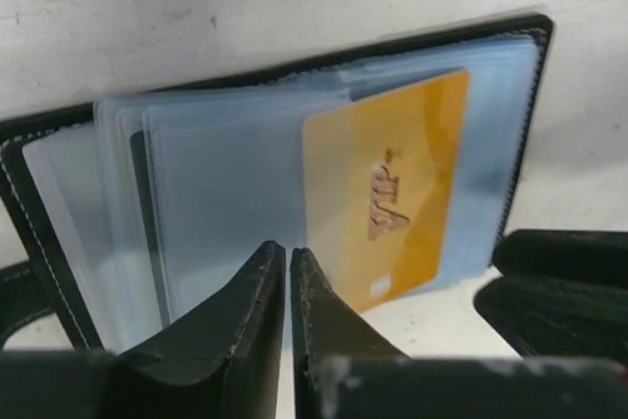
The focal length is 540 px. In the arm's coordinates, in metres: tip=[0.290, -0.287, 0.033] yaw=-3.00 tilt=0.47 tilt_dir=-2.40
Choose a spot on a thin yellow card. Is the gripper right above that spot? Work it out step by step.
Thin yellow card: pixel (384, 141)
Going straight down, the gripper lands at: (270, 227)
Error right in the picture ≈ 0.036 m
Error up in the picture ≈ 0.021 m
Picture right, in the arm's axes = (cos(yaw), sin(yaw)) = (cos(-3.00), sin(-3.00)) = (-0.990, -0.141)
Picture up, in the arm's axes = (-sin(yaw), cos(yaw)) = (0.141, -0.990)
Move = error right × picture right + error up × picture up = 0.036 × (-0.990, -0.141) + 0.021 × (0.141, -0.990) = (-0.033, -0.026) m
Target = tip + move = (0.290, -0.287) + (-0.033, -0.026) = (0.257, -0.313) m
Distance to move = √((-0.033)² + (-0.026)²) = 0.042 m
Lined up (within 0.02 m)? 0.042 ≥ 0.02, so no
